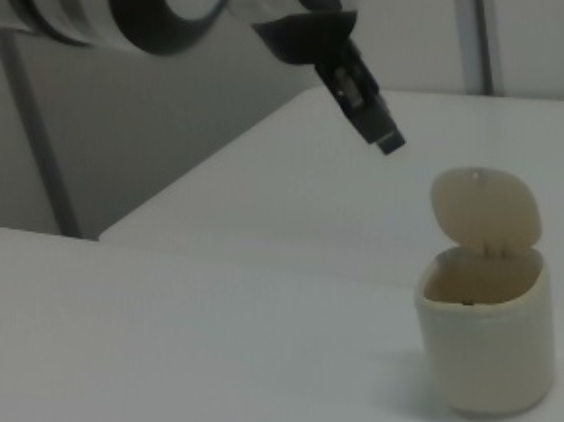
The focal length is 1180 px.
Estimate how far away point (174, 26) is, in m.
0.717
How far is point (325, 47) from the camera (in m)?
0.863
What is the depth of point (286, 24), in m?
0.837
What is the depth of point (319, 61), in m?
0.872
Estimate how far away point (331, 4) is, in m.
0.799
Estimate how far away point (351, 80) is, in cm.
88.2
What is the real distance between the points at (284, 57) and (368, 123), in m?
0.079
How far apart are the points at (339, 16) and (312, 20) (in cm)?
2.4
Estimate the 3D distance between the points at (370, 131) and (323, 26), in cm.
9.8
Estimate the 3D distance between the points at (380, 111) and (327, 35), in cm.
7.0
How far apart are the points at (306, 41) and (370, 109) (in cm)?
7.0
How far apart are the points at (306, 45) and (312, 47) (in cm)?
0.5
